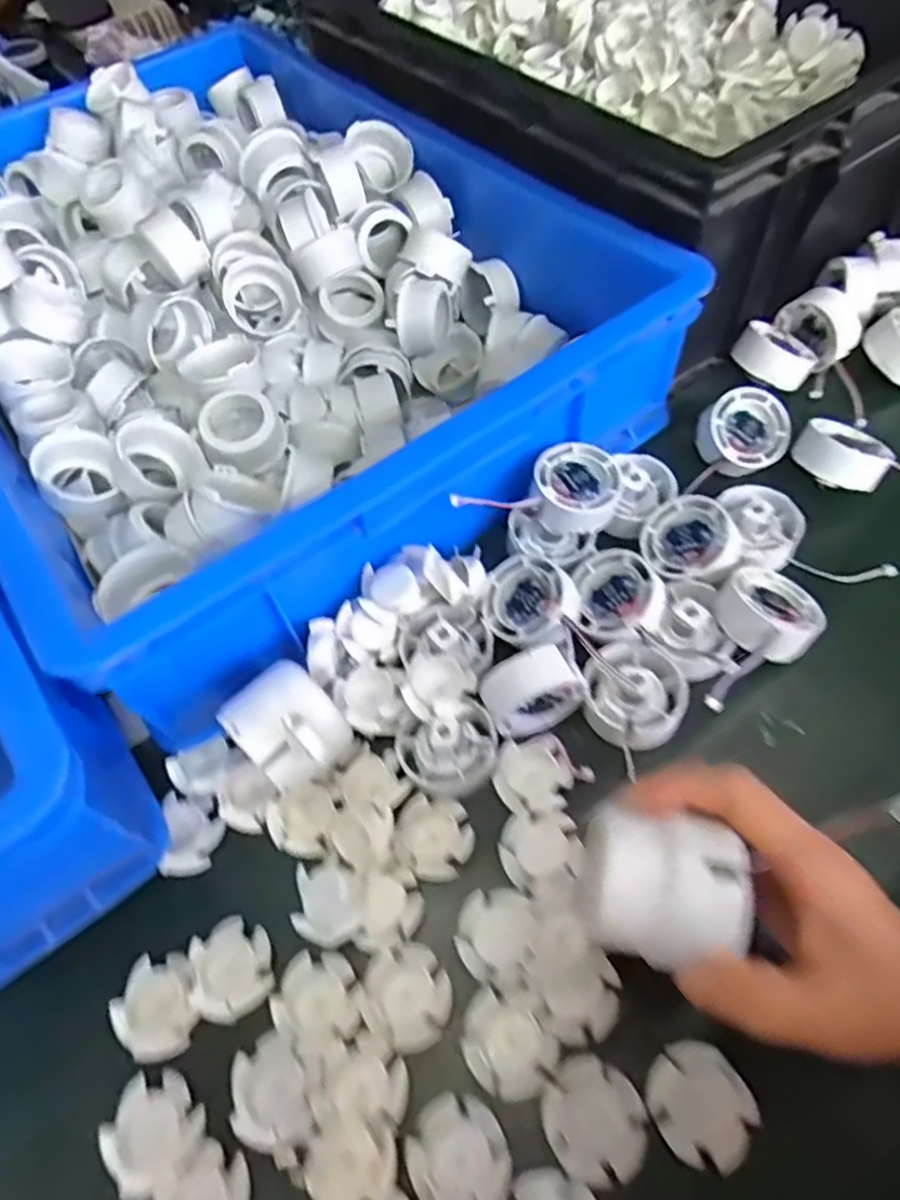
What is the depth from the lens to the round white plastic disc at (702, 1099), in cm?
28.9
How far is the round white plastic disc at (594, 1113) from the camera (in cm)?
29.1
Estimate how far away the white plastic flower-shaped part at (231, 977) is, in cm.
34.0
